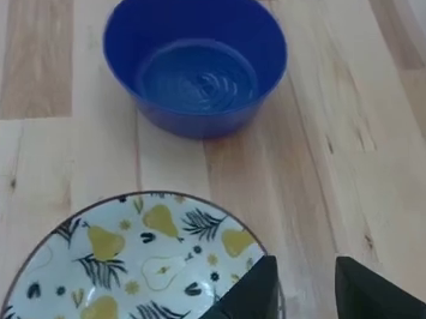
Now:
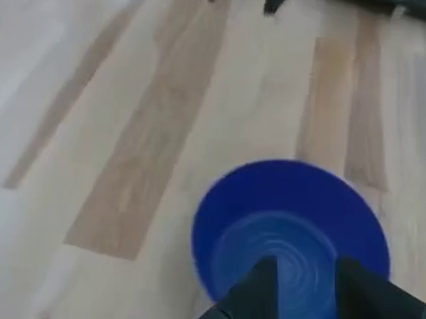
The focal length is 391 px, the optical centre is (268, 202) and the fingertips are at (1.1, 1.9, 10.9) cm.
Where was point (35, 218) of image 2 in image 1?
out of view
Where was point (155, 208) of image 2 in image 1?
[70, 68]
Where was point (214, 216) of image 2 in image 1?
[124, 50]
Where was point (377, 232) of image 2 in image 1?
[277, 31]
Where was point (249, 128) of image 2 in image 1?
out of view
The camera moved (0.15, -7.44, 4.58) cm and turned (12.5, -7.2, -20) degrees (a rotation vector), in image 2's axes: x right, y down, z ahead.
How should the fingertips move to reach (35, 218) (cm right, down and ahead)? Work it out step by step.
Same point in image 1: out of view, so can't triangulate
Estimated depth ≈ 24.8 cm
Right of the camera ≈ -15.0 cm
Down from the camera ≈ 1.1 cm
From the fingertips = (right, down, depth) - fingertips = (-15.0, 1.1, 24.8) - (1.1, 1.9, 10.9) = (-16.1, -0.8, 13.9) cm
Between the fingers? no
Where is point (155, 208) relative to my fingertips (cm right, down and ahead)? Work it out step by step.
Same point in image 1: (70, 68)
Lens distortion: small
With the camera's turn undone = (70, 68) rotated by (-12.5, 7.2, 20) degrees = (174, 116)
Disparity in y = 116 - 208 = -92 px
Pixels from centre = 116 - 202 = -86 px
Depth = (focal length · move down - pixels from centre · move ahead) / disparity = (391 · (-7.44) - (-86) · 4.58) / (-92) = (-2909.04 - (-393.88)) / (-92) = -2515.16 / (-92) = 27.3 cm
Right of the camera = (x - centre x) · depth / focal length = (155 - 268) · 27.3 / 391 = -7.9 cm
Down from the camera = (y - centre y) · depth / focal length = (208 - 202) · 27.3 / 391 = 0.4 cm
From the fingertips = (right, down, depth) - fingertips = (-7.9, 0.4, 27.3) - (1.1, 1.9, 10.9) = (-9.0, -1.5, 16.4) cm
Between the fingers? no
